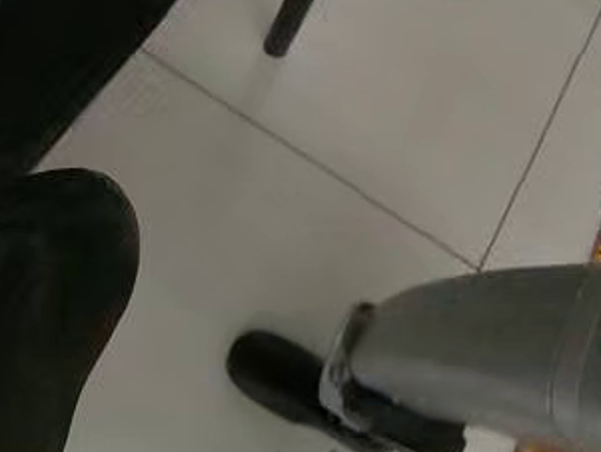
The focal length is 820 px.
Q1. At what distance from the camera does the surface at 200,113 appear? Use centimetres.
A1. About 80.2 cm

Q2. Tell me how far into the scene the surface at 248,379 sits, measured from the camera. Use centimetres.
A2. About 73.6 cm

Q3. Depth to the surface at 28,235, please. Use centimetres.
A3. About 7.4 cm

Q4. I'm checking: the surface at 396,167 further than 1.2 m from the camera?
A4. Nope

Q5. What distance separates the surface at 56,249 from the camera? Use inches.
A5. About 3.0 in

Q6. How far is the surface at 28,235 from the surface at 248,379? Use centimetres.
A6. About 67.6 cm

